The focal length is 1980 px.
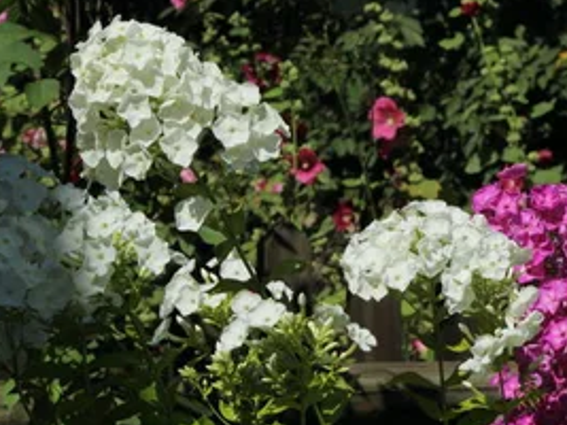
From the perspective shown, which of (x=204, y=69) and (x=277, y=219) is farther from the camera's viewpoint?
(x=277, y=219)

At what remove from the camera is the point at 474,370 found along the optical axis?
7.88ft

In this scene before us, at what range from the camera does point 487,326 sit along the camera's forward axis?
2.40 meters

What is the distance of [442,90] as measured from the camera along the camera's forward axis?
17.6ft

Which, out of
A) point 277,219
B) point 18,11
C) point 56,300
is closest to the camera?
point 56,300

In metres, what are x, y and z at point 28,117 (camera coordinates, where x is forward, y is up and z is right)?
(4.55, 0.21, -0.58)

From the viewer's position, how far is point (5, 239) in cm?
219

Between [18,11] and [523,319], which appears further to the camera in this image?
[18,11]

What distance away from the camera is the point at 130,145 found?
2388 millimetres

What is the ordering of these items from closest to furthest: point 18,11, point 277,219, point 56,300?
point 56,300 → point 18,11 → point 277,219

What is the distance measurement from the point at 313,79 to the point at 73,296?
3.17m

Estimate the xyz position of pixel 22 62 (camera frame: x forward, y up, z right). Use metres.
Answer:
(3.36, 0.25, -0.44)

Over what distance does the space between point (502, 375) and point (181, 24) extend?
116 centimetres

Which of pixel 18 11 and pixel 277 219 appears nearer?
pixel 18 11

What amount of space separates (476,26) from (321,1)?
0.70 meters

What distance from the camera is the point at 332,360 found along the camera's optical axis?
2.37 metres

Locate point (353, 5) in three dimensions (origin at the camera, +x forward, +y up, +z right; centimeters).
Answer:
(628, 66, 22)

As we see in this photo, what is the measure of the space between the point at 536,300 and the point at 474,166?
7.85 feet

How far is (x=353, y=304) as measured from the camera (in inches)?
147

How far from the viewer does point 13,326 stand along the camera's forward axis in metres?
2.24

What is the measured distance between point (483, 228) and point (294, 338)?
26cm

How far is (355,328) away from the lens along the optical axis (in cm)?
255

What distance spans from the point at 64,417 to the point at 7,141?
239 centimetres
